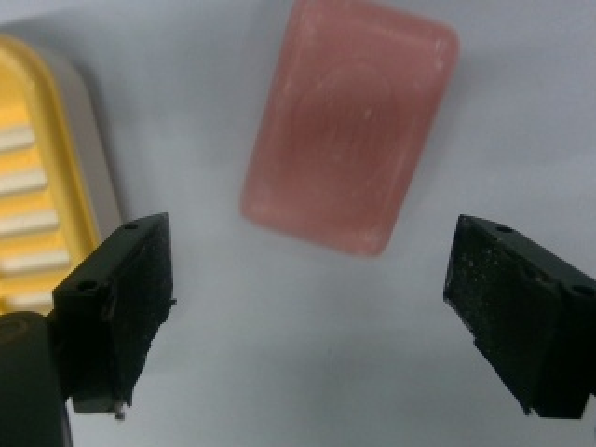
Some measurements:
<question>depth of the surface at <157, 369>
Give it in centimeters. A rough figure will do. Leave out the unit.</question>
<answer>19</answer>
<question>Which has the lower depth value, the surface at <285, 86> or the surface at <278, 354>?</question>
<answer>surface at <285, 86></answer>
<question>Can you tell how far the surface at <386, 326> is from the camera, in centimeters? A rough figure will do. Leave out the unit.</question>
<answer>18</answer>
<question>The surface at <103, 51> from the surface at <285, 86>, distance, in centimeters? A rough figure will do. Leave out the unit.</question>
<answer>8</answer>
<question>i need the depth for the surface at <304, 298>
Give it in centimeters. A rough figure will do. Leave out the unit.</question>
<answer>17</answer>
